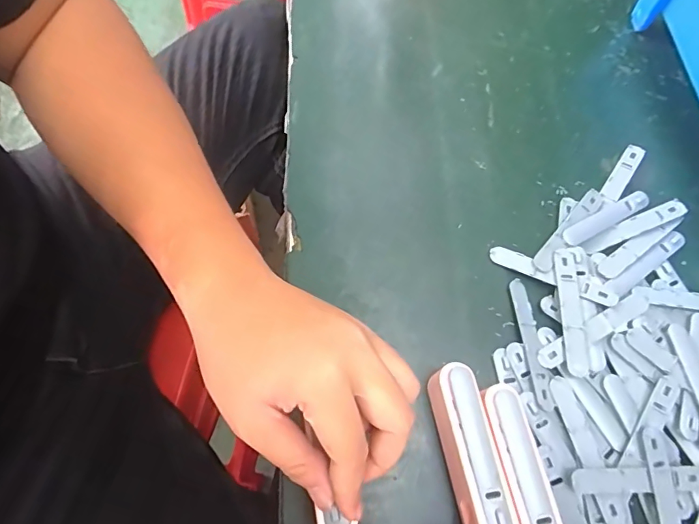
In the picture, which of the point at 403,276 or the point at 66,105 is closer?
the point at 66,105

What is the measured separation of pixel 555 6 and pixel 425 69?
6.51 inches

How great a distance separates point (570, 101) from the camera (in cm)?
42.6

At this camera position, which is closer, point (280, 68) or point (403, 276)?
point (403, 276)

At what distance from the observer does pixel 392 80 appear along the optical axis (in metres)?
0.42

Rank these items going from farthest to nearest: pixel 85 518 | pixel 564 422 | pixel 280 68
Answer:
1. pixel 280 68
2. pixel 85 518
3. pixel 564 422

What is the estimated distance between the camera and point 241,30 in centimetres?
49.3

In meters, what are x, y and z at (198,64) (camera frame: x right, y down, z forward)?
(-0.158, -0.207, 0.481)

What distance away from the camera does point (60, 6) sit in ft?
0.90

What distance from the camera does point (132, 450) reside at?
380mm

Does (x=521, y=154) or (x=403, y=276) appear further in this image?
(x=521, y=154)

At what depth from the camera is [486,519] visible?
262 millimetres

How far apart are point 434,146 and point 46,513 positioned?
0.42 meters

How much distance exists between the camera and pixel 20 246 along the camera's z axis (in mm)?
285

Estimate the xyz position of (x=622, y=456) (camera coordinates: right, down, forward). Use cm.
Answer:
(18.2, 13.0, 30.7)

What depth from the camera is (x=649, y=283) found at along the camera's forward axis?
1.172 feet

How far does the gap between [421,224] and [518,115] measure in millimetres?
146

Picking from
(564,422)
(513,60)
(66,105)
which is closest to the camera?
(66,105)

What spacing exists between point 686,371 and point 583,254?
0.345 ft

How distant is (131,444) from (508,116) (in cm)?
43.0

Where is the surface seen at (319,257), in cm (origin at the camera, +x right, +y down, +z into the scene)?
(-2.3, -0.4, 35.6)

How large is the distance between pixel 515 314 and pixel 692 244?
0.17 meters

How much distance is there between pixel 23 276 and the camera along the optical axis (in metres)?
0.30
